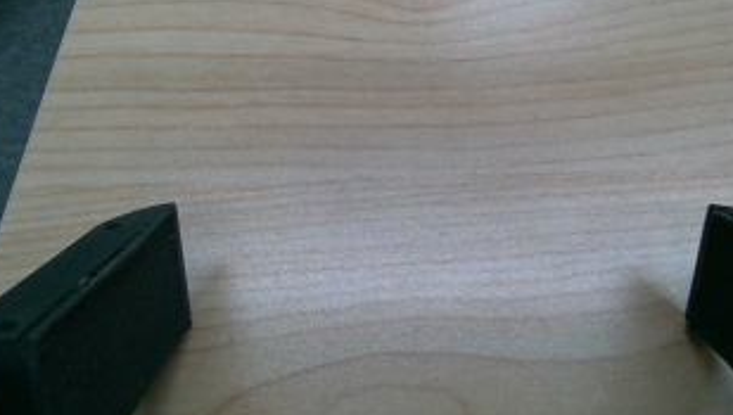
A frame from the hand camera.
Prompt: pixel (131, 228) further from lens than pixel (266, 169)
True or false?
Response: false

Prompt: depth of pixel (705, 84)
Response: 0.115 meters

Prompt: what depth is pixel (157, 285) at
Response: 0.078 meters

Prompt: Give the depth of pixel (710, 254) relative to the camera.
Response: 0.078 meters

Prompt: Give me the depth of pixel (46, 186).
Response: 0.112 meters

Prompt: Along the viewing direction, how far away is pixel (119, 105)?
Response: 0.120 meters

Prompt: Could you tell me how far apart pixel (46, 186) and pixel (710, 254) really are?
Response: 0.127 meters

